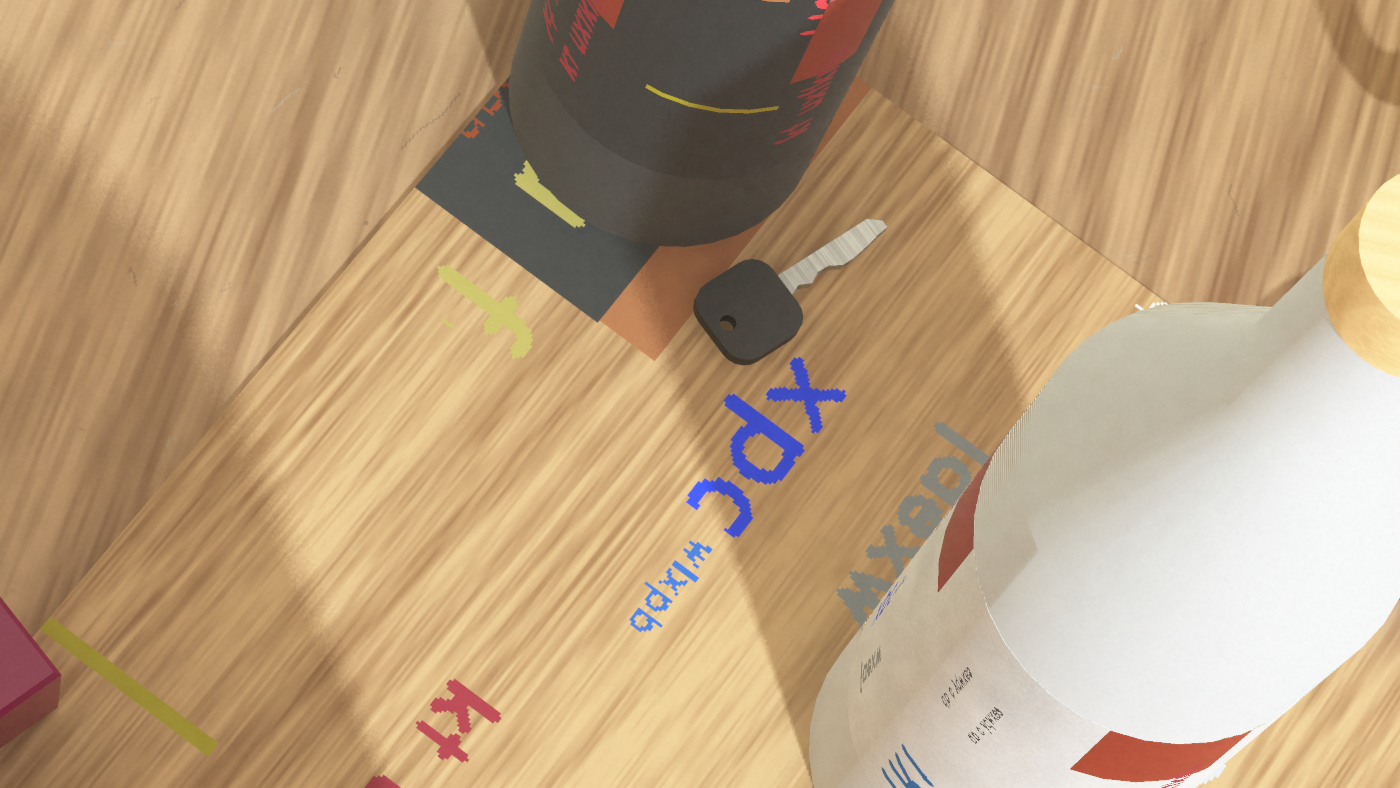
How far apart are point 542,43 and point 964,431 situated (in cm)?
13.8

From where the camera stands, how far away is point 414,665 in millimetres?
857

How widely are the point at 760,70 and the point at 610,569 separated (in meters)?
0.129

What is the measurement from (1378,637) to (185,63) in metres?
0.314

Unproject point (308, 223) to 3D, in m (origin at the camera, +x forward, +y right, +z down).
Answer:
(0.891, -0.092, -0.040)

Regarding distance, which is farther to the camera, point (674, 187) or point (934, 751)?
point (674, 187)

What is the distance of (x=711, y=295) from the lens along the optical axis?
2.947 feet

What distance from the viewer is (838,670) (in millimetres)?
850

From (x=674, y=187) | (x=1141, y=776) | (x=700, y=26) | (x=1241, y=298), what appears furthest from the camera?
(x=1241, y=298)

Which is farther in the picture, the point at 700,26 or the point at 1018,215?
the point at 1018,215

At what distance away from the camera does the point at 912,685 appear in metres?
0.779

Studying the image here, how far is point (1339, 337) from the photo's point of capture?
610 millimetres

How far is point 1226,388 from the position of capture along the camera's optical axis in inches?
25.69

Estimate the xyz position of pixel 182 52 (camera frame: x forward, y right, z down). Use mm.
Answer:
(901, -123, -81)

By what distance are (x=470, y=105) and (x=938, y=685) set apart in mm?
219

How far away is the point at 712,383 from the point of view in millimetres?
894

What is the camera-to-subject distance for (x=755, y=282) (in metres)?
0.901
